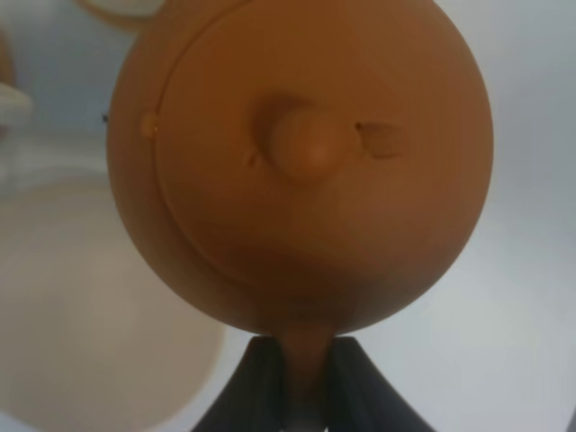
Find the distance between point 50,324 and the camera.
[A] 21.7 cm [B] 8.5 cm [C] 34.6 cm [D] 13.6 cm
[A] 21.7 cm
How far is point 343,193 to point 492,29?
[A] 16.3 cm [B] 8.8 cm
[A] 16.3 cm
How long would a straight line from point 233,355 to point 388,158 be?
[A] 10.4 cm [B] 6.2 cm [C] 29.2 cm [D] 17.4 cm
[D] 17.4 cm
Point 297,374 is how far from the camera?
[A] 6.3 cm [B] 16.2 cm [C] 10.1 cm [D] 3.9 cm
[C] 10.1 cm
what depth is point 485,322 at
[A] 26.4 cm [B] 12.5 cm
[A] 26.4 cm
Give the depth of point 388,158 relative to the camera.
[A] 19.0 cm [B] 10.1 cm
[B] 10.1 cm
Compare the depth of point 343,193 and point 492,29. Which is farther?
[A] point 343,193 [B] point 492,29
[B] point 492,29
